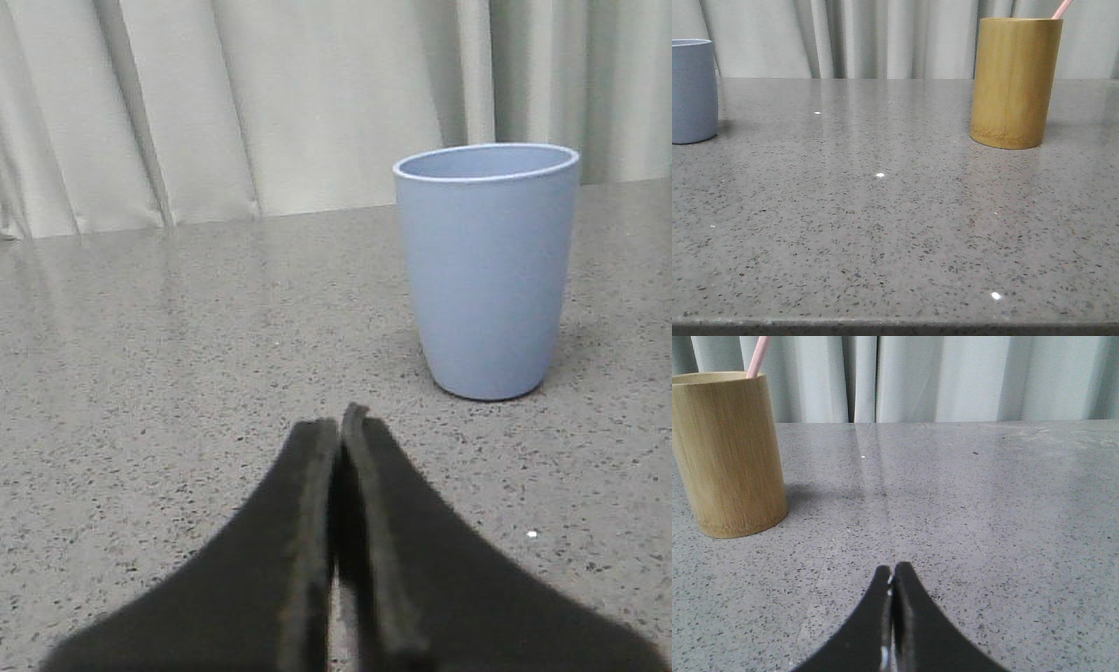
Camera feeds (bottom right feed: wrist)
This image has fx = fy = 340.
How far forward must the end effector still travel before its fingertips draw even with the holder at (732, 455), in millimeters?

164

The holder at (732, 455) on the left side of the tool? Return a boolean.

true

